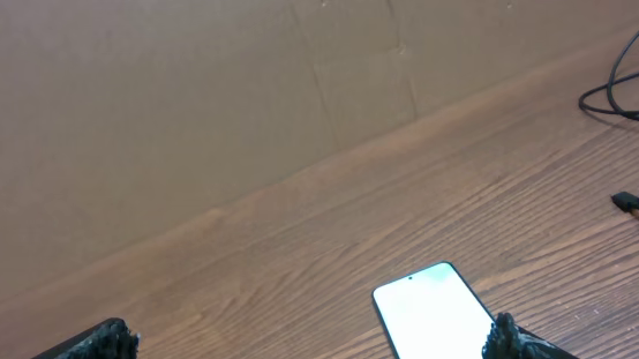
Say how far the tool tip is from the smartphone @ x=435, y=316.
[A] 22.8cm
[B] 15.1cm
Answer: A
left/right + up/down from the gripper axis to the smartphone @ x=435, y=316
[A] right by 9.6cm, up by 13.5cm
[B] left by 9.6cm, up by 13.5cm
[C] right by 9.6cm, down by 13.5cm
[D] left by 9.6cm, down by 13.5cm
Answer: C
